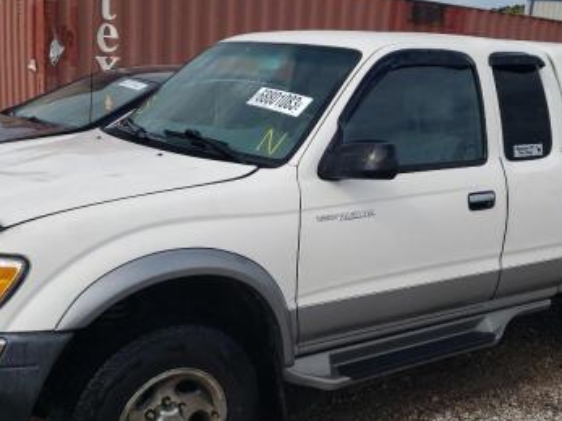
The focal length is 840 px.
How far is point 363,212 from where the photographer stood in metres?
3.52

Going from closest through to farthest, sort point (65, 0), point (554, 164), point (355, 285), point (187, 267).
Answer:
point (187, 267) → point (355, 285) → point (554, 164) → point (65, 0)

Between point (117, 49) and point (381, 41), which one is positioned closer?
point (381, 41)

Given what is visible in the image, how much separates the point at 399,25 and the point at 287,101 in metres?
9.42

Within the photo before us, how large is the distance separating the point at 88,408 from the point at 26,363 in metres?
0.29

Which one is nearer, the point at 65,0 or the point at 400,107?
the point at 400,107

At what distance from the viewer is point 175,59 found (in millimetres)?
10432

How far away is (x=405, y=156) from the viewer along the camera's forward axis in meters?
3.74

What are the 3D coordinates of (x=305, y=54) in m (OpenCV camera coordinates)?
(0.11, -0.73, 3.96)

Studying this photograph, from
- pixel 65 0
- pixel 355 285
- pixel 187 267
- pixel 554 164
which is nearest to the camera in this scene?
pixel 187 267

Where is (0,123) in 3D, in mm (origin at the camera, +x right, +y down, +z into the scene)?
(-2381, -730, 7236)

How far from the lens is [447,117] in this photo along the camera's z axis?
3937 mm

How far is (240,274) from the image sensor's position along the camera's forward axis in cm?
315

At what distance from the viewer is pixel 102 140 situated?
4043 millimetres

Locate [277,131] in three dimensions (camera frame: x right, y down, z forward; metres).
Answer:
(-0.01, -0.33, 3.57)

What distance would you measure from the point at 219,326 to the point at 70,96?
4.80 meters

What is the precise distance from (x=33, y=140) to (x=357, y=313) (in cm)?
194

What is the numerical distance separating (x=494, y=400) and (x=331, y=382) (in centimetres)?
137

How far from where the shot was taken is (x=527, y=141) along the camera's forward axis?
417 cm

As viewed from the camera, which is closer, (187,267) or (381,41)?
(187,267)

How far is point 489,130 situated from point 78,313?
7.17 ft

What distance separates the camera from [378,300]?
3677 millimetres

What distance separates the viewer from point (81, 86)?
25.6ft
